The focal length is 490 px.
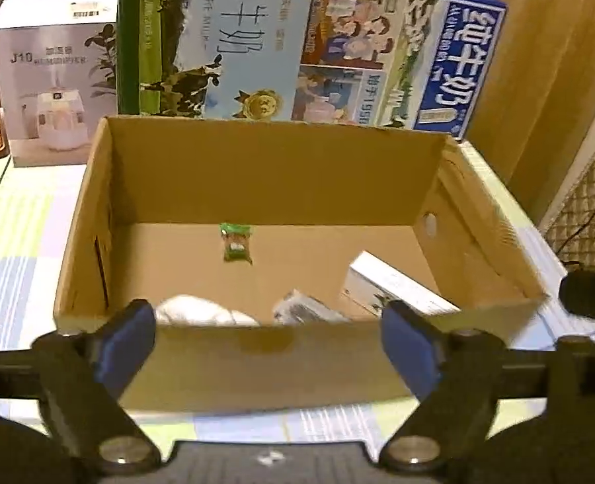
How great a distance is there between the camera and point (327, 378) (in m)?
0.341

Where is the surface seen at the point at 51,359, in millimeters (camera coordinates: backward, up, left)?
(-85, -24, 47)

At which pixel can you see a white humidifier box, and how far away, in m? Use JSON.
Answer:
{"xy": [55, 79], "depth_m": 0.449}

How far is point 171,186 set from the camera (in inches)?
18.07

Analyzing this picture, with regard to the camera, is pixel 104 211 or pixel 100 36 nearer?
pixel 104 211

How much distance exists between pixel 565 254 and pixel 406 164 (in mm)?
684

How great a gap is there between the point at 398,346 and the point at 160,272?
0.364 meters

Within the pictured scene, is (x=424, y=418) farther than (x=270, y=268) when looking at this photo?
No

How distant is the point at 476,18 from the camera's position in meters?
0.562

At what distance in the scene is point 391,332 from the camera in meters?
0.126

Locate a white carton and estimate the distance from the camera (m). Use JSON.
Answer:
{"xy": [387, 286], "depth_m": 0.437}

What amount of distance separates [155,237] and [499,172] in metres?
0.743

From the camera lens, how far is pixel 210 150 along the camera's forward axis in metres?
0.435

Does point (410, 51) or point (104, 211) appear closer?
point (104, 211)

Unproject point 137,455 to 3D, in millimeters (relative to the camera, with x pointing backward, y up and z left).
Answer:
(-61, -30, 21)

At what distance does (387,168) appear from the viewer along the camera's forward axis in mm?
484

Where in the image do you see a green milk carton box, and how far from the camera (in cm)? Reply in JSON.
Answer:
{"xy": [216, 27], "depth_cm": 46.6}

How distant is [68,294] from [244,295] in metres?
0.202

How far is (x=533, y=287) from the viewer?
343mm

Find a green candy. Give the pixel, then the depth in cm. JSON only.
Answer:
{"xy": [235, 242], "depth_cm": 47.8}

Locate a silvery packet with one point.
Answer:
(306, 308)

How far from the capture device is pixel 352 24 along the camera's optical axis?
0.544 m

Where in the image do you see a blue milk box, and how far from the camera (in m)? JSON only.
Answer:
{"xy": [406, 60], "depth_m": 0.592}
